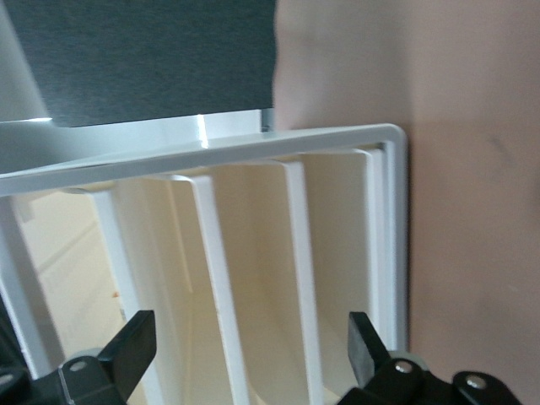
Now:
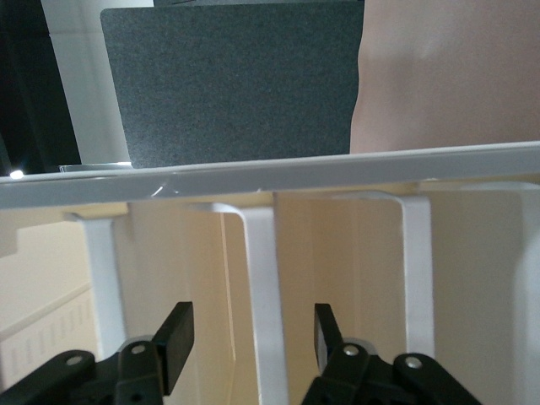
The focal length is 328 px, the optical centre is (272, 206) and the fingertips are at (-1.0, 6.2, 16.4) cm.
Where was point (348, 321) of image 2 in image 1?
[271, 249]
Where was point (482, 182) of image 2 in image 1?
[335, 150]
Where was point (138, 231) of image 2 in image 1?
[123, 195]
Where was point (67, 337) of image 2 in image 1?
[78, 265]
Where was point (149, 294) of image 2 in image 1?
[134, 236]
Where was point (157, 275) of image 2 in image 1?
[136, 224]
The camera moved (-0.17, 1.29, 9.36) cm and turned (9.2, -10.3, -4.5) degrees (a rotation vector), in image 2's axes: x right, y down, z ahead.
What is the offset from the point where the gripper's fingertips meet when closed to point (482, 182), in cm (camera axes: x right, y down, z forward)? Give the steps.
Match in image 1: (335, 150)
Lens distortion: small
Without the rotation = (335, 150) rotated by (-9.2, 10.3, 4.5) degrees = (400, 209)
Shift in x = 400 - 482 = -82 px
Pixels from centre = 400 - 272 = 128 px
Depth = (focal length * move right - pixels from centre * move ahead) / shift = (328 * (-0.17) - 128 * 9.36) / (-82) = (-55.76 - 1198.08) / (-82) = -1253.84 / (-82) = 15.3 cm
Right of the camera = (x - centre x) * depth / focal length = (482 - 272) * 15.3 / 328 = 9.8 cm
Down from the camera = (y - centre y) * depth / focal length = (182 - 206) * 15.3 / 328 = -1.1 cm
From the fingertips = (right, down, depth) - fingertips = (9.8, -1.1, 15.3) - (-1.0, 6.2, 16.4) = (10.8, -7.3, -1.1) cm
Between the fingers? no
